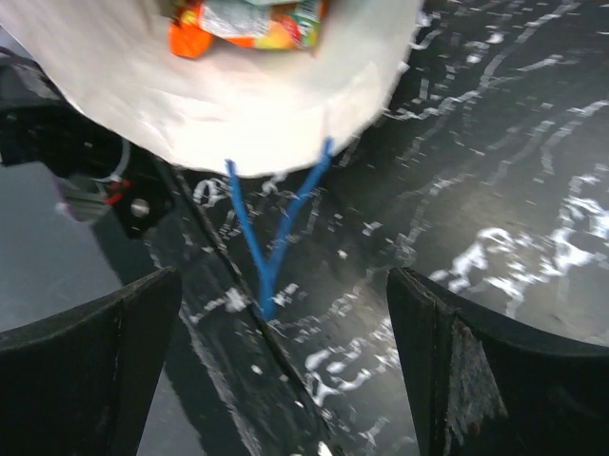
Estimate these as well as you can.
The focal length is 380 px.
Depth order question: does the surface at column 466, row 306 come after the surface at column 333, row 28 going away from the camera? Return a boolean.
false

Which is nearer to the camera, would you say: the surface at column 146, row 376 or the surface at column 319, row 431?
the surface at column 146, row 376

How far does the surface at column 586, row 308 lie from the point of view of this shot (mm)?
270 millimeters

depth from camera for the surface at column 290, row 270
Use mm.
349 millimeters

is the surface at column 171, row 251 closer than 170 millimeters to the camera
Return a boolean.
false

how far is it the surface at column 466, row 306 to the surface at column 171, row 251
Use mm.
350 millimeters

Let me check the distance from the surface at column 586, row 308 to the surface at column 319, row 431. Use mm.
236 millimeters

